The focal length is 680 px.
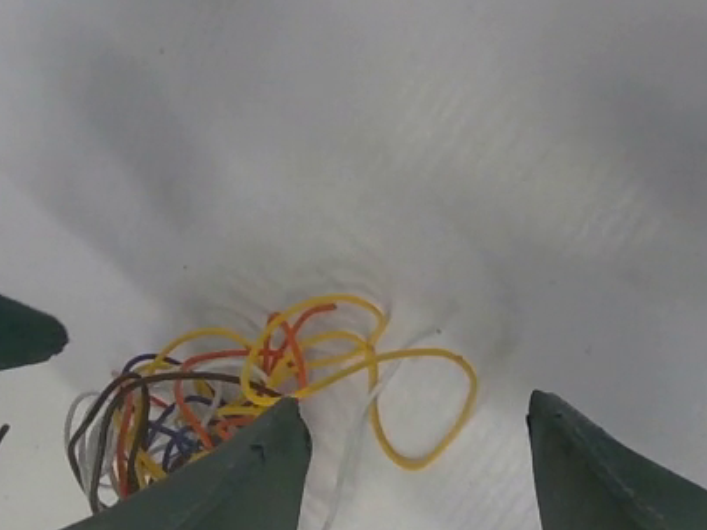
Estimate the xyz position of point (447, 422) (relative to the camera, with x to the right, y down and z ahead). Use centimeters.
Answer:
(2.8, 4.6, 19.5)

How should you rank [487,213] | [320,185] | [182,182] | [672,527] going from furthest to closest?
[182,182], [320,185], [487,213], [672,527]

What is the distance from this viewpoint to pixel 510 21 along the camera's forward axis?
0.590 feet

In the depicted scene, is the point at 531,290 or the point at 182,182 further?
the point at 182,182

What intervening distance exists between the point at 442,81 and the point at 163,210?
0.10 metres

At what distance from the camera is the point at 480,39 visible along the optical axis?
184 mm

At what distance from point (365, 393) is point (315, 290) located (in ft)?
0.12

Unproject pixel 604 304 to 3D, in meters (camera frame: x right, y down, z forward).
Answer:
(0.066, 0.010, 0.173)

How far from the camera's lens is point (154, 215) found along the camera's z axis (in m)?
0.23

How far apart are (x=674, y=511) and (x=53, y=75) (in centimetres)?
24.0

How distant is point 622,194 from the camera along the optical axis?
6.70 inches

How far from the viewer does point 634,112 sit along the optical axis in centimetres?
16.8

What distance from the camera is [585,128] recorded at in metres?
0.17

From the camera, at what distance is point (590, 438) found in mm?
109

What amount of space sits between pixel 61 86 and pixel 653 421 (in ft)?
0.71

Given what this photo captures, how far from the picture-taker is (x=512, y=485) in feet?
0.61

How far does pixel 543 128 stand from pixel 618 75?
2.2 centimetres

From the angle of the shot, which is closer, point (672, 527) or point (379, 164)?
point (672, 527)

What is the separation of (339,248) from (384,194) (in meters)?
0.02

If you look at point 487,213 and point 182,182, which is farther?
point 182,182

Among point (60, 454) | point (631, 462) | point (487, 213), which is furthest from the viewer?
point (60, 454)

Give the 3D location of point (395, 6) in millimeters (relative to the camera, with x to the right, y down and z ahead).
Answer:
(12, -71, 193)

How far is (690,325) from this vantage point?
0.16 meters
